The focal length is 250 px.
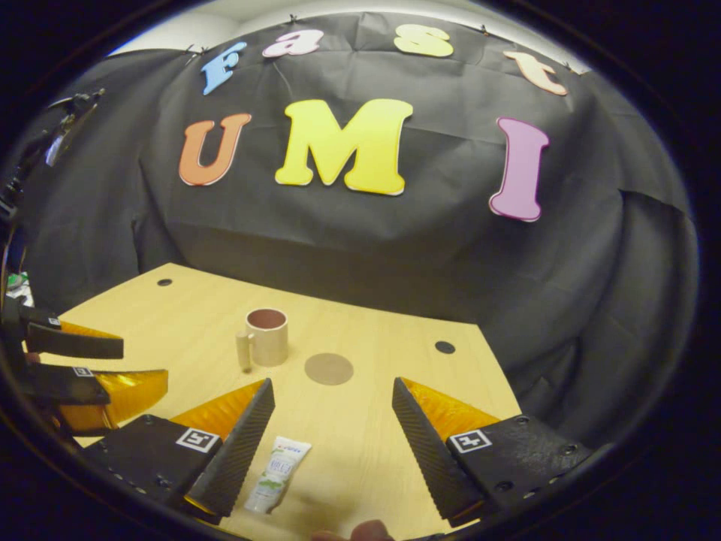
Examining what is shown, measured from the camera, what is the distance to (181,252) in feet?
2.563

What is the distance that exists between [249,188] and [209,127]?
0.369 metres

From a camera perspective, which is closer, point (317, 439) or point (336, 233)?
point (317, 439)

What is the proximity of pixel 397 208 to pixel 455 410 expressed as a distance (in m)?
0.584

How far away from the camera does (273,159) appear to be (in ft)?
2.018

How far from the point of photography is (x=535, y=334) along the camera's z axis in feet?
2.119

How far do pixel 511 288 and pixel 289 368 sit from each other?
64.3cm

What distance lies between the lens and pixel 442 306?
2.235ft

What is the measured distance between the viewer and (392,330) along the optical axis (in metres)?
0.628

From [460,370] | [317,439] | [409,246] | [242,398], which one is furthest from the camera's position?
[409,246]

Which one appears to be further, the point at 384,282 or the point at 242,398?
the point at 384,282

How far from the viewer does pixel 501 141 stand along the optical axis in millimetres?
486

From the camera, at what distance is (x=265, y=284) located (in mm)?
757

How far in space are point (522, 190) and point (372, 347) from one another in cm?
61.7

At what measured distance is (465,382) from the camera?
458 millimetres

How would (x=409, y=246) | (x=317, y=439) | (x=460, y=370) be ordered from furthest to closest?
(x=409, y=246) > (x=460, y=370) > (x=317, y=439)

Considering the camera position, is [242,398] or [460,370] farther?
[460,370]

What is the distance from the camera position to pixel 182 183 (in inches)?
26.37

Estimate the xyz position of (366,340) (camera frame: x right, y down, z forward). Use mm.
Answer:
(18, 192, 569)

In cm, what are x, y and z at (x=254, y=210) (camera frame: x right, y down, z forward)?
(-32.2, -21.6, 67.4)

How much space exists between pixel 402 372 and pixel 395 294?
0.277 m

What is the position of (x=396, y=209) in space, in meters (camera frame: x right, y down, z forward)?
(0.096, -0.182, 0.614)

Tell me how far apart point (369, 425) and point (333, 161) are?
69.2cm
